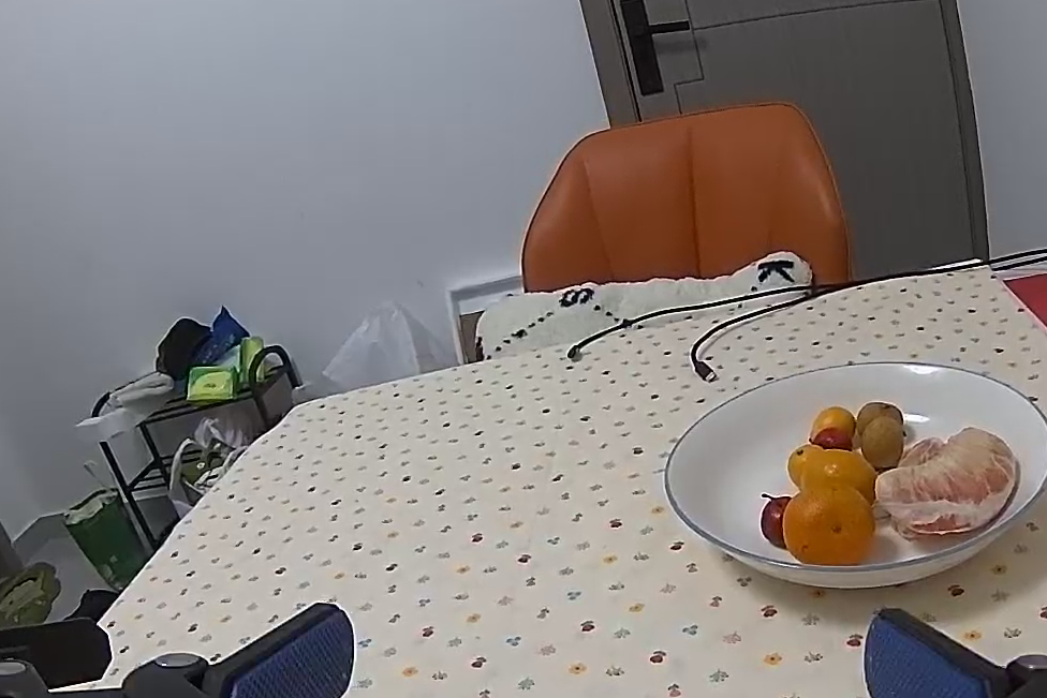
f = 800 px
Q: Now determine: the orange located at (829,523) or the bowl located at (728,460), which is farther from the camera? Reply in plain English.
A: Given the orange located at (829,523) and the bowl located at (728,460), the farther one from the lens is the bowl.
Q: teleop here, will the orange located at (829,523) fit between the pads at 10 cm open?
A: Yes.
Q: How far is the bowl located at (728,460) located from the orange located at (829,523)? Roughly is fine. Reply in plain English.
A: The straight-line distance between the bowl located at (728,460) and the orange located at (829,523) is 11 cm.
